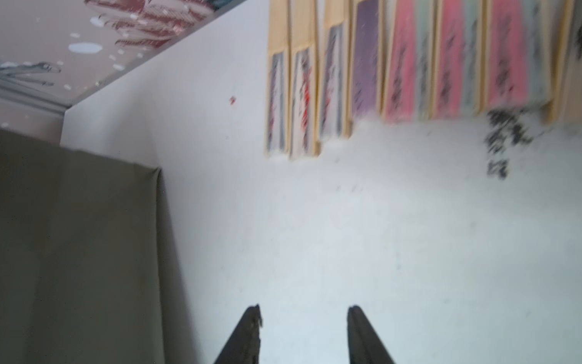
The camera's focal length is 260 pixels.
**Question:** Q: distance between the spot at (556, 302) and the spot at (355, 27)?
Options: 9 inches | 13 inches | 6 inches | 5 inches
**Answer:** 9 inches

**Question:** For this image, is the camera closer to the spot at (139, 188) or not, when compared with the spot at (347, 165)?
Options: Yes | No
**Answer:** No

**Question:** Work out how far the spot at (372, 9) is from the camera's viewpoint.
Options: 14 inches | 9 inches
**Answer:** 9 inches

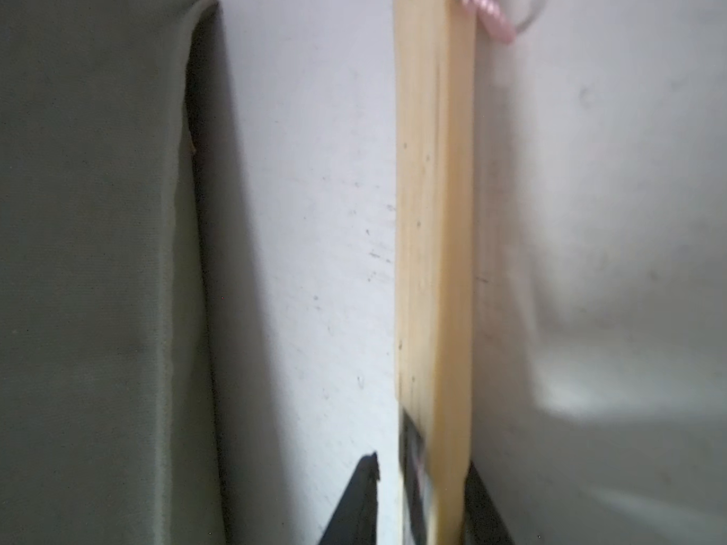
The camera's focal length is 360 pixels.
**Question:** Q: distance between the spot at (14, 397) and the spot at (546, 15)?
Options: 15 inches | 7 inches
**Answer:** 7 inches

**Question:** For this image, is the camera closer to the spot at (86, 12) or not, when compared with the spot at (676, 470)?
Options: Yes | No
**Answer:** No

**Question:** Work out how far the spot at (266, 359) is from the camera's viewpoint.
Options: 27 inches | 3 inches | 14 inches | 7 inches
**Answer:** 7 inches

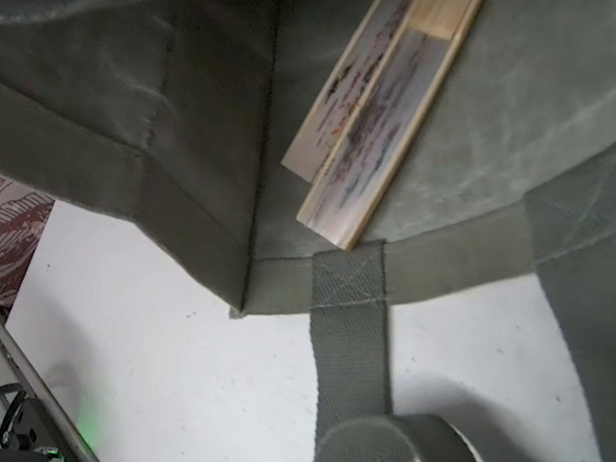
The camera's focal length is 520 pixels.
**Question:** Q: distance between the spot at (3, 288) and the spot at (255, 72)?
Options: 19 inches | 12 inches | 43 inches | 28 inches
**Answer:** 19 inches

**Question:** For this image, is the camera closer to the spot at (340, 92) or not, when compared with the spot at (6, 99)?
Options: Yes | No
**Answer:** No

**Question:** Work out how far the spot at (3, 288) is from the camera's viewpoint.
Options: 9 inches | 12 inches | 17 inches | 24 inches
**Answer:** 24 inches

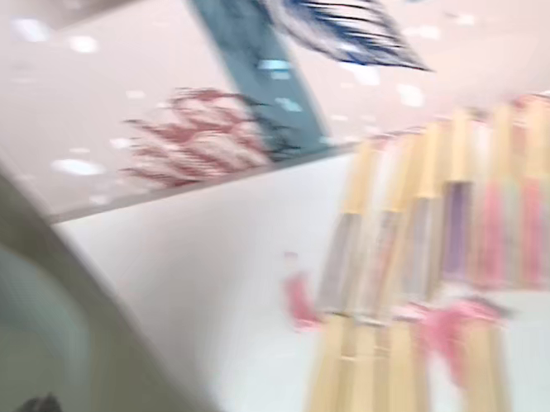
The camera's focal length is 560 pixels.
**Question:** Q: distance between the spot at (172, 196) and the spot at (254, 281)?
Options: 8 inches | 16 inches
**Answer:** 8 inches

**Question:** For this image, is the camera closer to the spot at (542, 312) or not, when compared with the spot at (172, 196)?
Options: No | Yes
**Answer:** Yes

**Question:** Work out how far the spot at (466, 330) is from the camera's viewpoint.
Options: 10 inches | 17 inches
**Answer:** 17 inches

